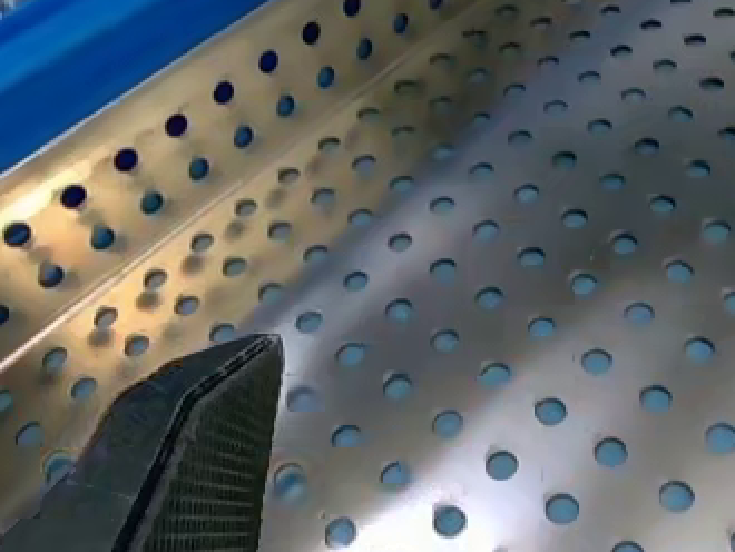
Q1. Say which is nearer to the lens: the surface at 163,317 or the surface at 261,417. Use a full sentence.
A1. Between the surface at 163,317 and the surface at 261,417, the one more in the foreground is the surface at 261,417.

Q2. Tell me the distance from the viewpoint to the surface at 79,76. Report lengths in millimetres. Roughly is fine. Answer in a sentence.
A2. The camera's distance to the surface at 79,76 comes out to 202 millimeters.

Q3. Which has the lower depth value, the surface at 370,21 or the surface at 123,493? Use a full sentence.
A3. From the camera's viewpoint, the closer of the surface at 370,21 and the surface at 123,493 is the surface at 123,493.

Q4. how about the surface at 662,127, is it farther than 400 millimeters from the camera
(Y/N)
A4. N.

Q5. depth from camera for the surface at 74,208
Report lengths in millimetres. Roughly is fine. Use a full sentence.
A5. From the viewpoint of this photo, the surface at 74,208 is 213 millimeters away.

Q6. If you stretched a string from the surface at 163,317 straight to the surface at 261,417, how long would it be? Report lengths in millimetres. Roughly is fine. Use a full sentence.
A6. The direct distance between the surface at 163,317 and the surface at 261,417 works out to 129 millimeters.

